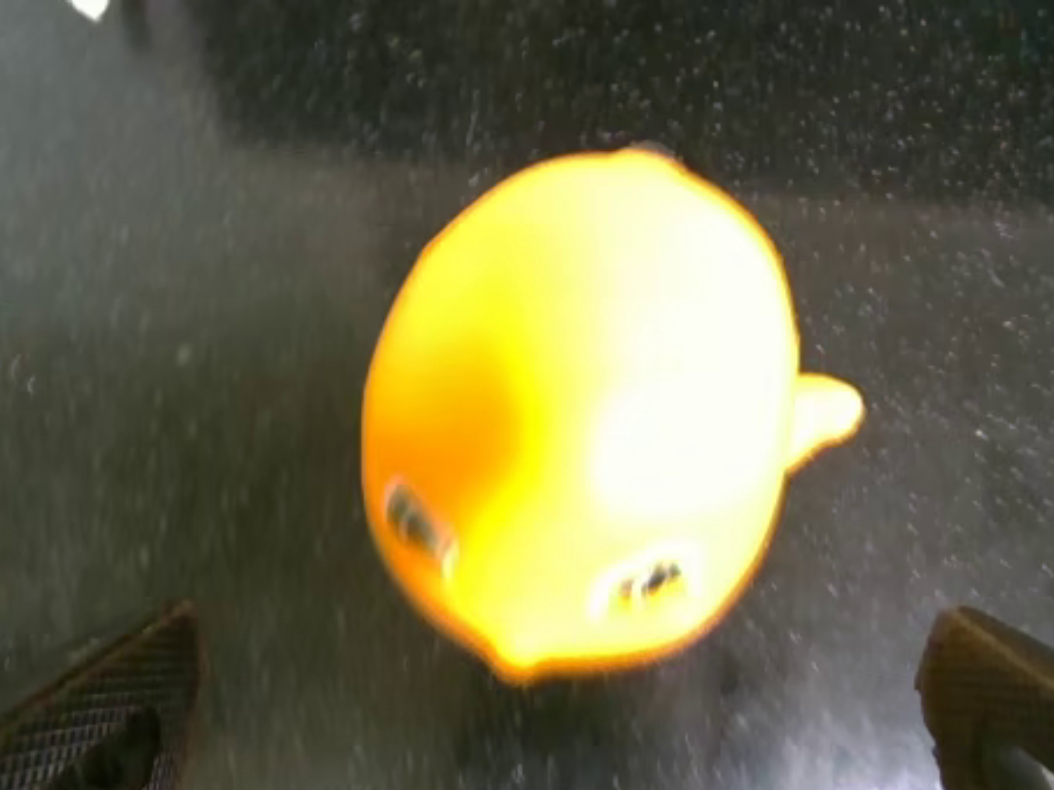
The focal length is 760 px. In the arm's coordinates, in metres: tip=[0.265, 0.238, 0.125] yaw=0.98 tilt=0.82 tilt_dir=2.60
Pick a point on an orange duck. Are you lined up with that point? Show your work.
Orange duck: pixel (581, 443)
Going straight down, the gripper lands at: (561, 699)
Error right in the image ≈ 0.008 m
Error up in the image ≈ 0.027 m
Image right, in the arm's axes = (cos(yaw), sin(yaw)) = (cos(0.98), sin(0.98)) = (0.557, 0.830)
Image up, in the arm's axes = (-sin(yaw), cos(yaw)) = (-0.830, 0.557)
Move = error right × image right + error up × image up = 0.008 × (0.557, 0.830) + 0.027 × (-0.830, 0.557) = (-0.018, 0.022) m
New position = tip + move = (0.265, 0.238) + (-0.018, 0.022) = (0.247, 0.260) m
Length of the move = √((-0.018)² + 0.022²) = 0.028 m
Lined up (within 0.02 m)? 0.028 ≥ 0.02, so no
